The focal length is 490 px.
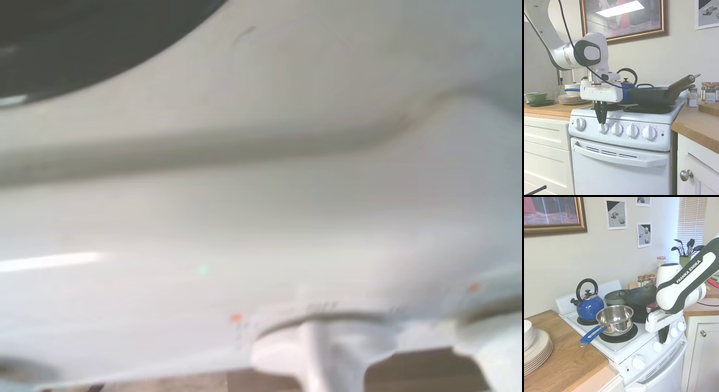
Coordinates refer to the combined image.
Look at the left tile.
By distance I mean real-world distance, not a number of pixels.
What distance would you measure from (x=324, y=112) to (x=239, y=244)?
41mm

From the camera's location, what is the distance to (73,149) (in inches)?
4.97

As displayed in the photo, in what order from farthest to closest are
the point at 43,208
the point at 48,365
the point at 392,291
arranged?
the point at 48,365
the point at 392,291
the point at 43,208

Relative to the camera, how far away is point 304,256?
121 millimetres

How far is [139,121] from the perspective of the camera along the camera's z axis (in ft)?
0.42

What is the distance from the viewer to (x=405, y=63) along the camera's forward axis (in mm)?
127

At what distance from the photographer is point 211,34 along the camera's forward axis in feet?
0.42

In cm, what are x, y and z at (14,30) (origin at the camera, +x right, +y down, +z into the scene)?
(-6.5, -4.3, 12.6)

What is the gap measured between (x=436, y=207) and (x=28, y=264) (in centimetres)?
9.7

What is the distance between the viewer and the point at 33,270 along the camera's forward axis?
0.385 ft

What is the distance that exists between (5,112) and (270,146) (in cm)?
6.9

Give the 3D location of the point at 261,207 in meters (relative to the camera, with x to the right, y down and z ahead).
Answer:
(-0.002, 0.002, 0.115)

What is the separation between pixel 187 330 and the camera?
154mm

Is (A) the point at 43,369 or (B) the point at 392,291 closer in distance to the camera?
(B) the point at 392,291

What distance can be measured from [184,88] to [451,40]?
7.0 cm

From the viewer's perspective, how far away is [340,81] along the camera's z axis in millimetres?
127

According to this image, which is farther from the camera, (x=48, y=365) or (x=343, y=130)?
(x=48, y=365)
